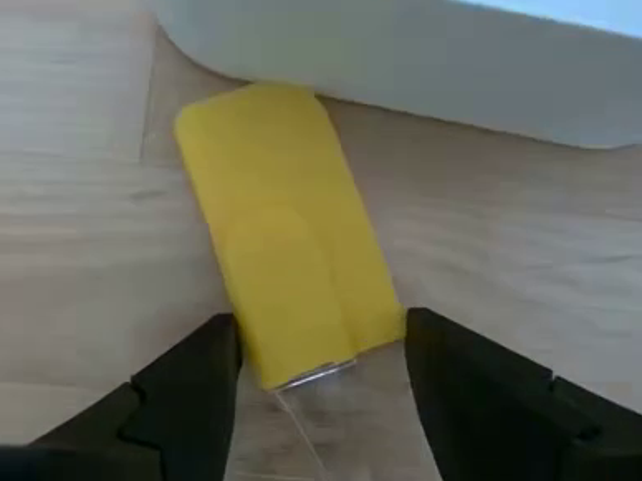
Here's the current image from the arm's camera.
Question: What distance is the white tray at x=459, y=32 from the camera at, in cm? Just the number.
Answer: 7.6

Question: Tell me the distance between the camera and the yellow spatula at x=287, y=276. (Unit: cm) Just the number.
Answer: 10.7

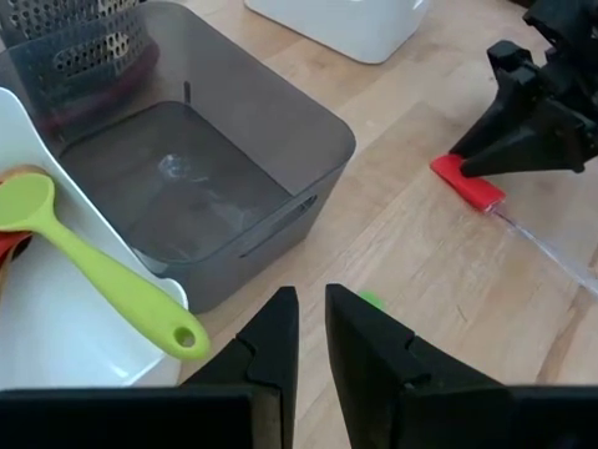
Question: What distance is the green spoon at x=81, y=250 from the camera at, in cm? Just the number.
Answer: 17.1

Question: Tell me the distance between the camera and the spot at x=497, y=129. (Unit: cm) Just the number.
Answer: 33.3

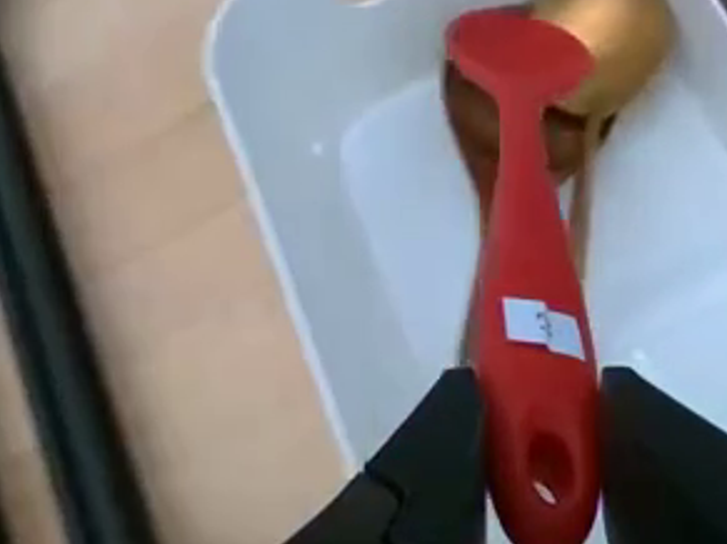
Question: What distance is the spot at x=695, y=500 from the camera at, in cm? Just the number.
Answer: 6.6

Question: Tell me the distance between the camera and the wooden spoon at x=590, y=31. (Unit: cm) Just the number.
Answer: 23.9

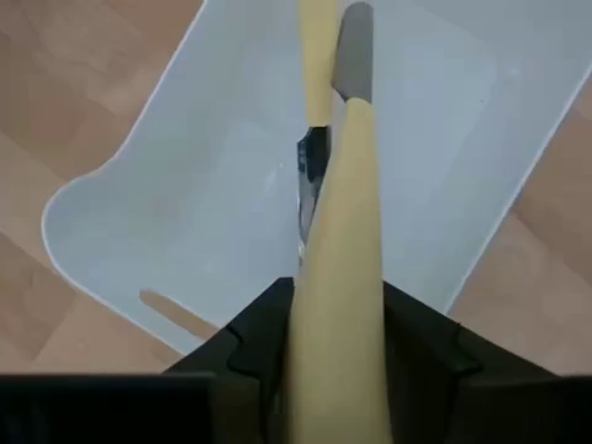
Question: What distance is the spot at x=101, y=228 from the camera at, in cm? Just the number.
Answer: 22.5

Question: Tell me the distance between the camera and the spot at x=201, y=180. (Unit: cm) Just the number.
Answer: 21.9

